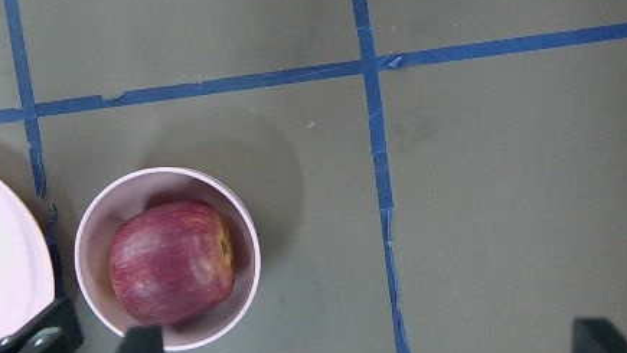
<question>As seen in the frame, should the bowl located at column 149, row 188 be carried up or down to reach the dark red apple?</question>
<answer>down</answer>
<question>Is the dark red apple too wide for a parallel gripper with a 3 centimeters stroke? (yes/no)</question>
<answer>yes</answer>
